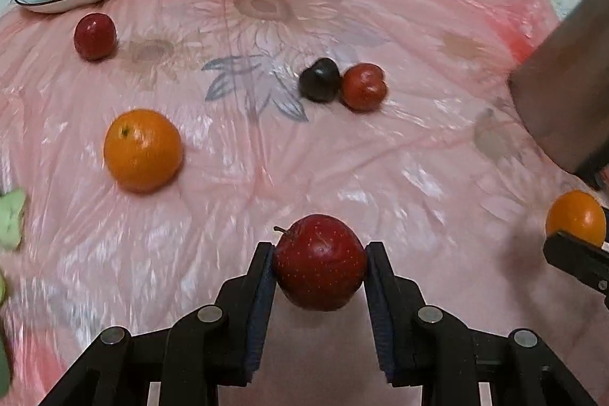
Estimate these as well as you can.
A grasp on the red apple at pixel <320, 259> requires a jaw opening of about 0.03 metres.
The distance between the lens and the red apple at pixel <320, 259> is 0.10 metres.
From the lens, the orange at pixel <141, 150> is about 0.15 metres away.
